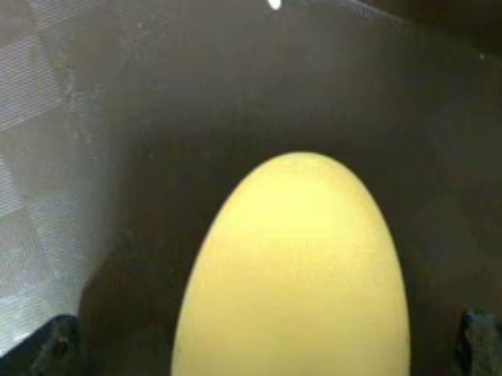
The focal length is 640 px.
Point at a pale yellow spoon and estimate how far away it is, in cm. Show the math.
Pixel: (291, 363)
Edges: (179, 322), (406, 322)
Size in pixels = 406 - 179 = 227 px
True size ≈ 3.2 cm
Distance from the camera = focal length · true size / size in pixels = 640 · 3.2 / 227 = 9.0 cm
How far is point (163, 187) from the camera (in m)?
0.103
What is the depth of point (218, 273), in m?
0.089
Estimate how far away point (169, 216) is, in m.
0.103
